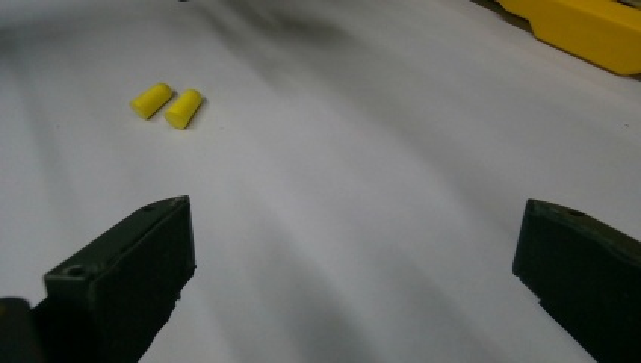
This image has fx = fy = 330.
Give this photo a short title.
Gripper Above a White Surface
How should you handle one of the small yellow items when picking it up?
Close your jaws gently around its sides, since it looks like soft foam that could squash.
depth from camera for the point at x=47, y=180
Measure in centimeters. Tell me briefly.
Somewhere near 18.0cm.
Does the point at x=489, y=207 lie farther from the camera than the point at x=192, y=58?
nope
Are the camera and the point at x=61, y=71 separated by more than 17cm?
yep
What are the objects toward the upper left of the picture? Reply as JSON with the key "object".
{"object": "earplugs"}
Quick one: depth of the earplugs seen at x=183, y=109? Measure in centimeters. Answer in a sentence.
The earplugs seen at x=183, y=109 sit about 18.5cm away.
